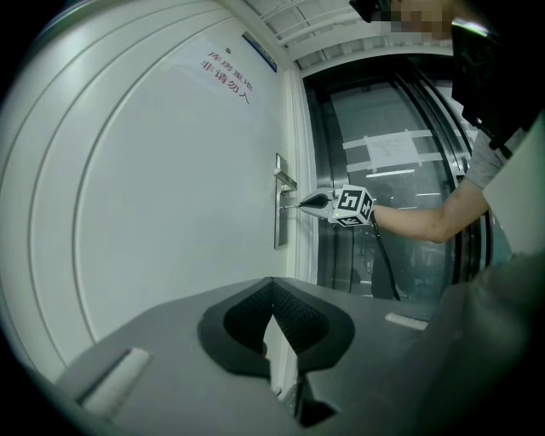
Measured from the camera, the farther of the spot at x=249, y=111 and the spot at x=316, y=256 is the spot at x=316, y=256.
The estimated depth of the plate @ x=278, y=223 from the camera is 40.1 centimetres.
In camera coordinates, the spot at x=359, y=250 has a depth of 63.6 centimetres.
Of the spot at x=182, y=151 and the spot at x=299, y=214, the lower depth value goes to the spot at x=182, y=151.
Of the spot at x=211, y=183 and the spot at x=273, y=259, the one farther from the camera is the spot at x=273, y=259.
